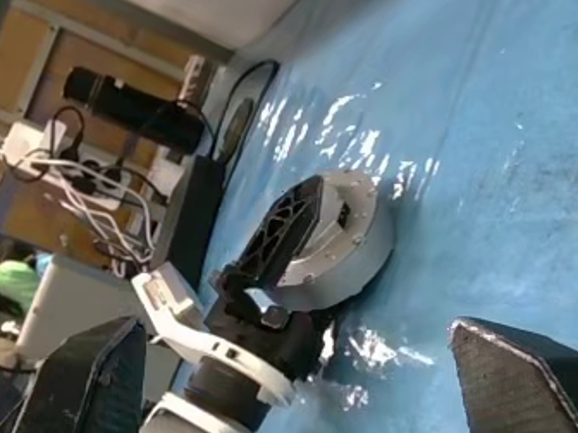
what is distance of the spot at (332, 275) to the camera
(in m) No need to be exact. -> Close to 0.38 meters.
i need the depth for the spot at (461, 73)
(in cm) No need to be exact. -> It's roughly 41 centimeters from the lens.
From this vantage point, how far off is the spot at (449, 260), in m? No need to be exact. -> I'd say 0.33 meters.
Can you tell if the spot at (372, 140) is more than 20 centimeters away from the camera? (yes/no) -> Yes.
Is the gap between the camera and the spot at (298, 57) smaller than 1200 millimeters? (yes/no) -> Yes.
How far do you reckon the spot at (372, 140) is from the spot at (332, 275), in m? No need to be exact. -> About 0.15 meters apart.
